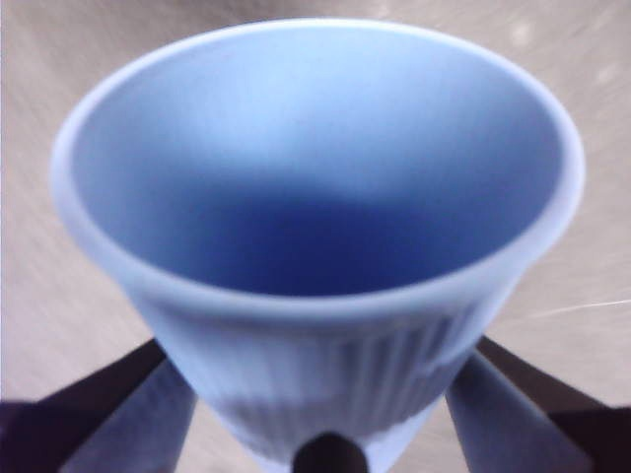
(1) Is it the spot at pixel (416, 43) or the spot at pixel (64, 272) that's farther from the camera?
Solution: spot at pixel (64, 272)
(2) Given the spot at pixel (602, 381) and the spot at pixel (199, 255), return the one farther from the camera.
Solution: spot at pixel (602, 381)
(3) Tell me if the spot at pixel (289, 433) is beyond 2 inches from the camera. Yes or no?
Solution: yes
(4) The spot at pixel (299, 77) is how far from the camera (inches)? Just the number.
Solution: 4.5
